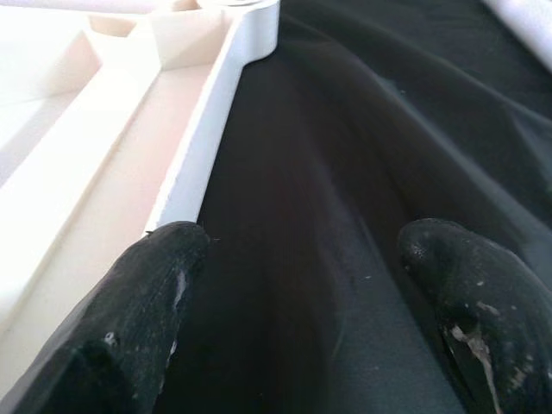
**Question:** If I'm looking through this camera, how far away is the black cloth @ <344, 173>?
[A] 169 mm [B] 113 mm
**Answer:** A

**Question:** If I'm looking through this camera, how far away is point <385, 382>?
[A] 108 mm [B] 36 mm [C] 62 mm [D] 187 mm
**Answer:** A

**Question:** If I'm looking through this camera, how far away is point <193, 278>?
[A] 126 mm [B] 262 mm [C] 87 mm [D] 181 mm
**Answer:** C

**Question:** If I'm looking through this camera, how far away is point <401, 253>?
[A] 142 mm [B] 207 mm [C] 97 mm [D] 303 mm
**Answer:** C

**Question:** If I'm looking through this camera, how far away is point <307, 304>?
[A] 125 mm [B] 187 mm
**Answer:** A

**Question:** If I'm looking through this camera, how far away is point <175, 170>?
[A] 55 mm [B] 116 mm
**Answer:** B

